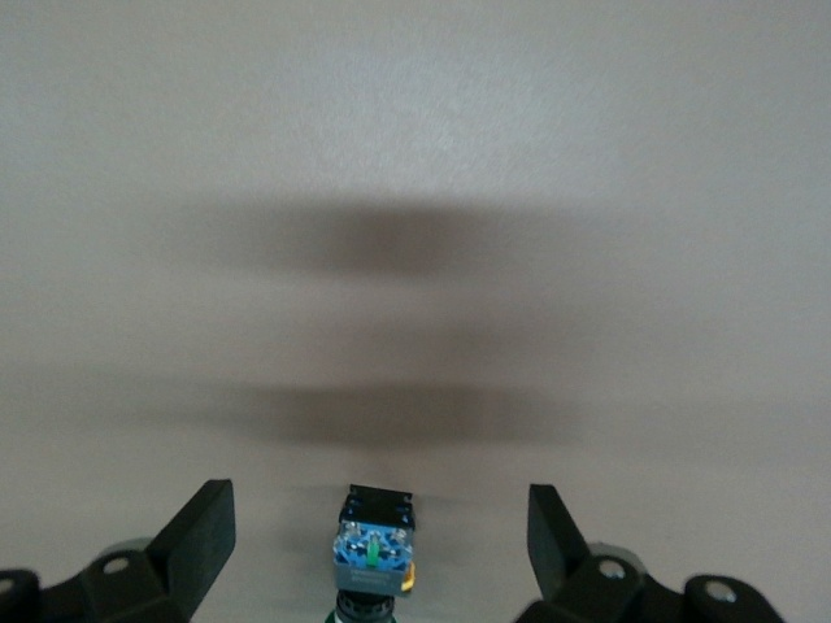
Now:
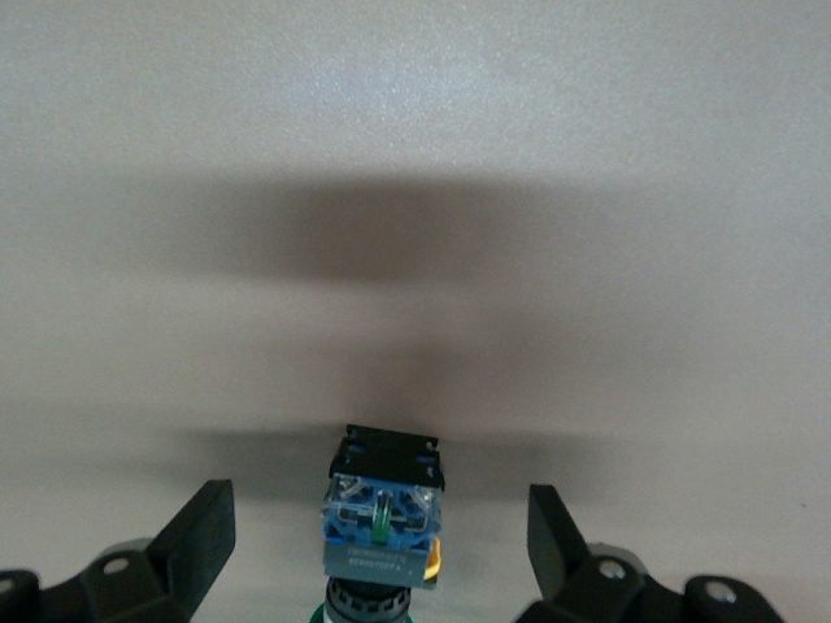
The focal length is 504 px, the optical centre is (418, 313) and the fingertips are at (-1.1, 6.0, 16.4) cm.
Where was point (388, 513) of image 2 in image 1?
[377, 545]
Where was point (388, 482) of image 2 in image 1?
[377, 525]
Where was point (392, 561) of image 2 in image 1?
[380, 578]
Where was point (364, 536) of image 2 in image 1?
[361, 561]
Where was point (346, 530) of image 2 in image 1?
[349, 557]
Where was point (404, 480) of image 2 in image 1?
[387, 524]
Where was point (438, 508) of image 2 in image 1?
[410, 542]
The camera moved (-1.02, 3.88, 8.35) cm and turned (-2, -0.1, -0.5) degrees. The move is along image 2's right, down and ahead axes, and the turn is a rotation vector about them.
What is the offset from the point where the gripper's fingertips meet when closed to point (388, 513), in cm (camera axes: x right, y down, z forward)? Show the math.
In image 1: (377, 545)
Lens distortion: small
Corrected for the turn = (377, 545) rotated by (2, 0.1, 0.5) degrees = (377, 524)
Shift in x = 377 - 388 = -11 px
Pixels from centre = 377 - 418 = -41 px
Depth = (focal length * move right - pixels from centre * move ahead) / shift = (504 * (-1.02) - (-41) * 8.35) / (-11) = (-514.08 - (-342.35)) / (-11) = -171.73 / (-11) = 15.6 cm
Right of the camera = (x - centre x) * depth / focal length = (388 - 418) * 15.6 / 504 = -0.9 cm
Down from the camera = (y - centre y) * depth / focal length = (513 - 313) * 15.6 / 504 = 6.2 cm
Offset = (right, down, depth) - fingertips = (-0.9, 6.2, 15.6) - (-1.1, 6.0, 16.4) = (0.2, 0.2, -0.8) cm
Would closing now pinch that exact spot? yes
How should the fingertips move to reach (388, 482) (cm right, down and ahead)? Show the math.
In image 1: (377, 525)
Lens distortion: small, but there's too little parallax to triangulate reliably
Depth by eye ≈ 14.7 cm
Right of the camera = (x - centre x) * depth / focal length = (388 - 418) * 14.7 / 504 = -0.9 cm
Down from the camera = (y - centre y) * depth / focal length = (482 - 313) * 14.7 / 504 = 4.9 cm
Offset = (right, down, depth) - fingertips = (-0.9, 4.9, 14.7) - (-1.1, 6.0, 16.4) = (0.2, -1.1, -1.7) cm
Would closing now pinch that exact spot? maybe
